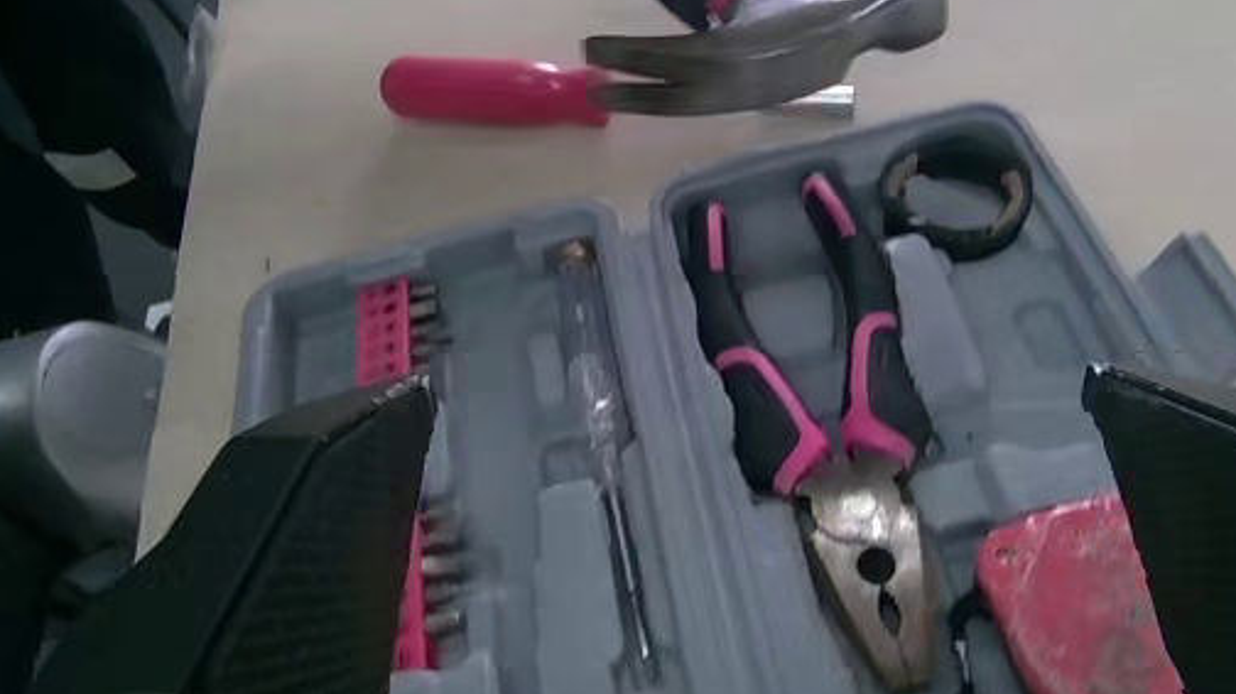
the black tape roll at pixel (977,160) width, estimated: 44 mm
the black tape roll at pixel (977,160) camera range: 292 mm
